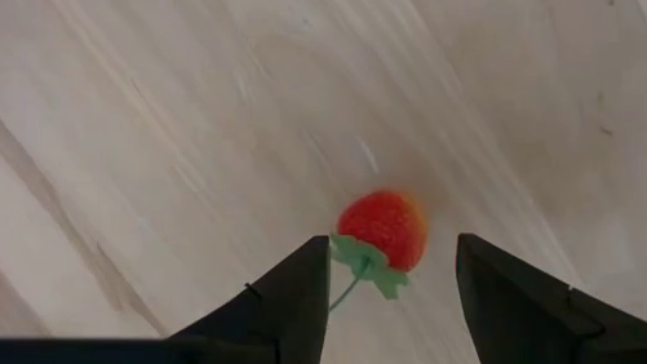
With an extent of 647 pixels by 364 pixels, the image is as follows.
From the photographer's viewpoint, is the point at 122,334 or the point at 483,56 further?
the point at 122,334

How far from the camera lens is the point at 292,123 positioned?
0.140m

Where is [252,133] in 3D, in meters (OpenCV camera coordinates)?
(-0.024, -0.016, 0.144)

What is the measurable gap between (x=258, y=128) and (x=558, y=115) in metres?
0.094

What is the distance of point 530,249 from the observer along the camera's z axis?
0.133 m

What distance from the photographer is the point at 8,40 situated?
156 millimetres

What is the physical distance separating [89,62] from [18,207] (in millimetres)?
69

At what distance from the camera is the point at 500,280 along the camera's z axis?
0.255 feet

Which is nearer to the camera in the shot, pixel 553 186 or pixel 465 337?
pixel 553 186

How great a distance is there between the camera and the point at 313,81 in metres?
0.135

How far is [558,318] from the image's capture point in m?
0.061

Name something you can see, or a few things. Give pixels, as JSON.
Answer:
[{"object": "green leaf", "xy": [364, 257]}]

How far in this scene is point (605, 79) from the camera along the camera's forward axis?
11.5 centimetres

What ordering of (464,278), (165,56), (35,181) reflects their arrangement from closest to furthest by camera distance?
(464,278)
(165,56)
(35,181)

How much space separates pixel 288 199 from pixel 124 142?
63mm

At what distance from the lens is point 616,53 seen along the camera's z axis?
0.112 m

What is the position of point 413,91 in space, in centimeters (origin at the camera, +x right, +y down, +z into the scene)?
(2.8, -2.8, 12.8)

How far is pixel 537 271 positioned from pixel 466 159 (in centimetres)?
5.6
